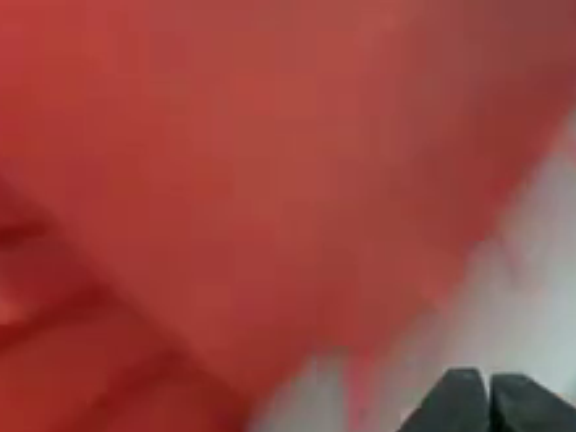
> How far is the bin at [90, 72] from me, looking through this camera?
262 millimetres
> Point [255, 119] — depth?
254 millimetres
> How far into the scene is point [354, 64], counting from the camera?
247 millimetres
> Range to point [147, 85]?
259 millimetres
